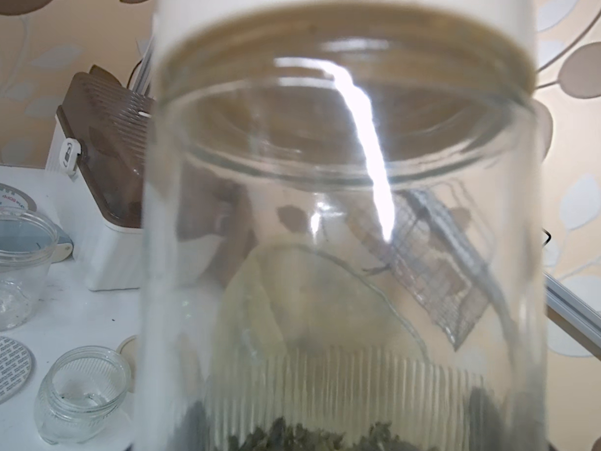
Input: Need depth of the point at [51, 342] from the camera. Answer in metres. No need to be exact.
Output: I'd say 0.47m.
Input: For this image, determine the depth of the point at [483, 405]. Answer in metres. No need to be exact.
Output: About 0.10m.
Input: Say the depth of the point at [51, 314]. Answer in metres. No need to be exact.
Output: It's about 0.51m away.
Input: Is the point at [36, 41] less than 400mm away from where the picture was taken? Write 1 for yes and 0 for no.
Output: 0
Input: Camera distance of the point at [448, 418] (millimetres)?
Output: Maybe 94mm.
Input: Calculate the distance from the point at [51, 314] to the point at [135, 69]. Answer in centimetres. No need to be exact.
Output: Roughly 57cm.
